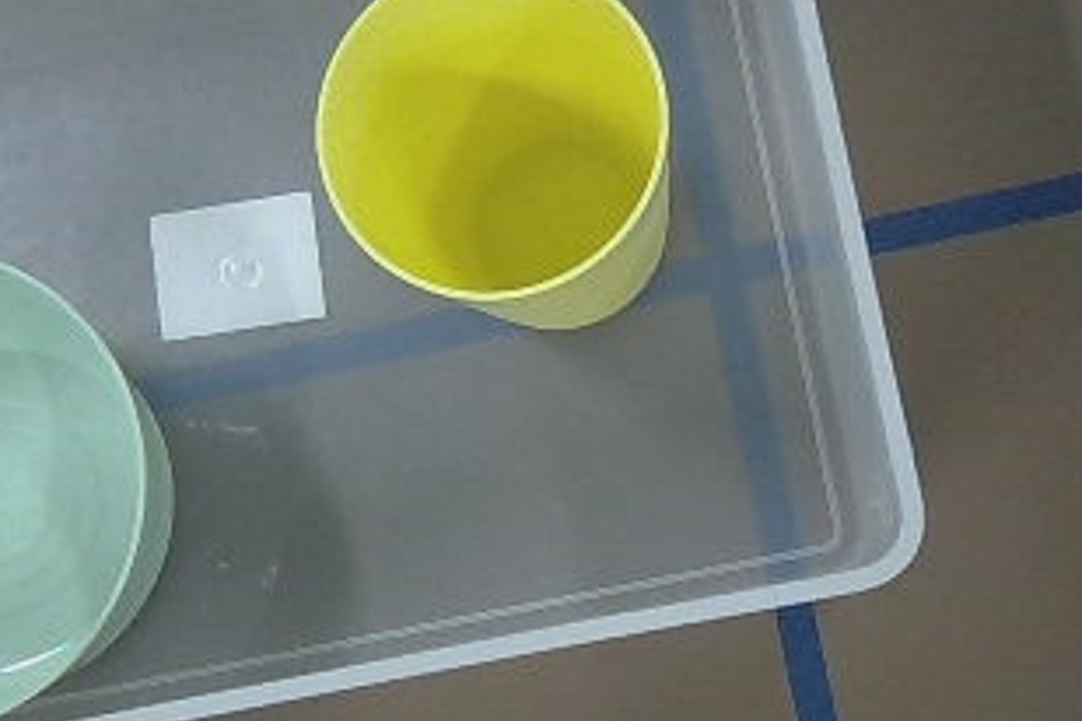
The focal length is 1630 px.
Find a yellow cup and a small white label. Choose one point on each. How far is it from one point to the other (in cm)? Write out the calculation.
Yellow cup: pixel (491, 117), depth ≈ 41.3 cm
Small white label: pixel (232, 264), depth ≈ 43.6 cm
Difference in the image plane ≈ 8.1 cm
Depth difference = 43.6 - 41.3 = 2.3 cm
Straight-line distance = √(difference in the image plane² + depth difference²) = √(8.1² + 2.3²) = 8.4 cm
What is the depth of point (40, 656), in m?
0.426
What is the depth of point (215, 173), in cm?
43.9
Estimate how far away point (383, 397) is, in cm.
43.0
